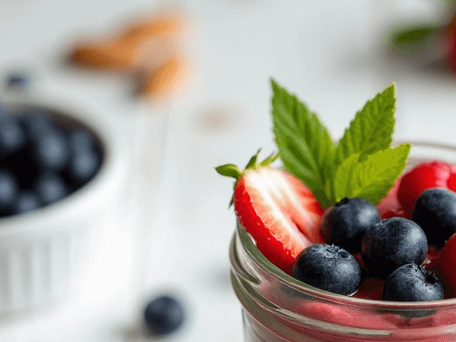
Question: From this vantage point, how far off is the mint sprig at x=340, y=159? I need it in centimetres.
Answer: Approximately 35.0 cm.

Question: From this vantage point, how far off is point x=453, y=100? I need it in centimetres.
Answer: Approximately 56.4 cm.

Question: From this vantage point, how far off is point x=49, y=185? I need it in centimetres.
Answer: Approximately 46.6 cm.

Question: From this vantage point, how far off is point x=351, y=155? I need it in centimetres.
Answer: Approximately 34.5 cm.

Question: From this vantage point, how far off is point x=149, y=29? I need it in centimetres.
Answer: Approximately 58.0 cm.

